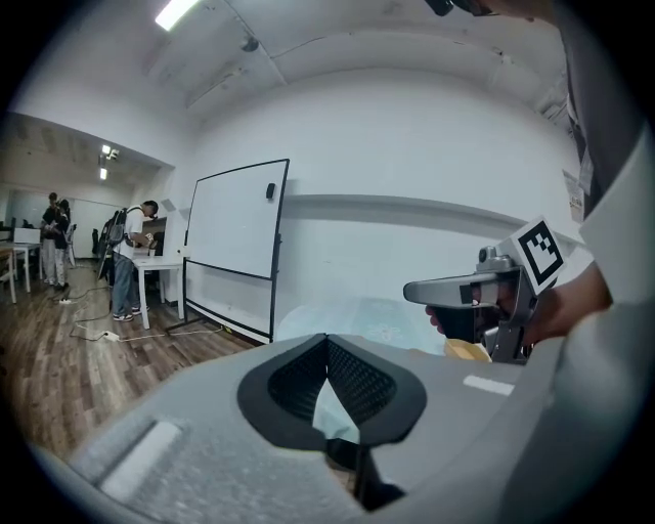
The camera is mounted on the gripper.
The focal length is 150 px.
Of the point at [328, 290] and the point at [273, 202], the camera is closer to the point at [273, 202].
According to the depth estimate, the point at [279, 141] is 123 cm from the camera.
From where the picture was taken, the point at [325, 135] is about 111 cm away.
